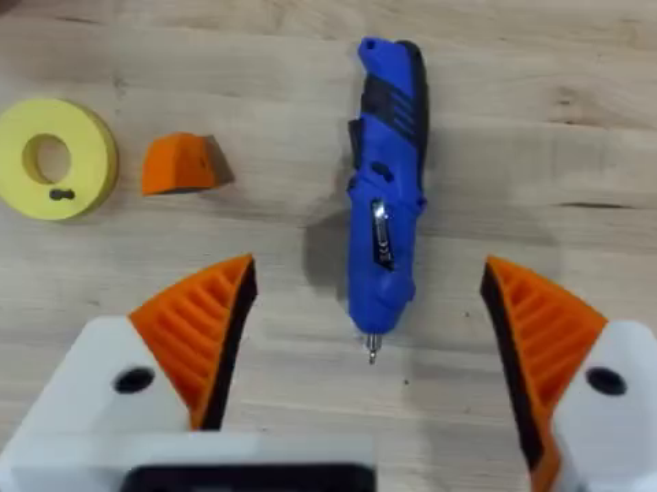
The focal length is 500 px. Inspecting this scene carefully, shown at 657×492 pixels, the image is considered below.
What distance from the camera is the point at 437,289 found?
1.266 ft

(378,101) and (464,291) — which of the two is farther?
(464,291)

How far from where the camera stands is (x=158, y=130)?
0.383 meters

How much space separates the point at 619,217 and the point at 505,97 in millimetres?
127

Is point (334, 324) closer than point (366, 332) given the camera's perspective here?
No

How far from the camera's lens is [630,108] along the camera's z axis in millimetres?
359

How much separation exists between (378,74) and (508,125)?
0.109 metres

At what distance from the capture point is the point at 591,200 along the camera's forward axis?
14.53 inches

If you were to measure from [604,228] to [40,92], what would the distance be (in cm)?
43.9

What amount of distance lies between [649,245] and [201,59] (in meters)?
0.367

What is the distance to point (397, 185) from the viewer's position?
13.28 inches

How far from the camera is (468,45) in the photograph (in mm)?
361

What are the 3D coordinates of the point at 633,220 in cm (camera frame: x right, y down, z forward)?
(23.2, -1.9, 36.9)

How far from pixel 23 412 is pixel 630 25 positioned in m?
0.558

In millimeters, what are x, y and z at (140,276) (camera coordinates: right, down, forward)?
(-146, 24, 400)

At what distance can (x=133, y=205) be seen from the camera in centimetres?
39.3

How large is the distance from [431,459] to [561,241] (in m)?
0.204

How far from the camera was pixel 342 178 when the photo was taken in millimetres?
379

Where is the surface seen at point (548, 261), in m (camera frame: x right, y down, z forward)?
(0.169, 0.012, 0.377)

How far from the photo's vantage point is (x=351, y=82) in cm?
37.0
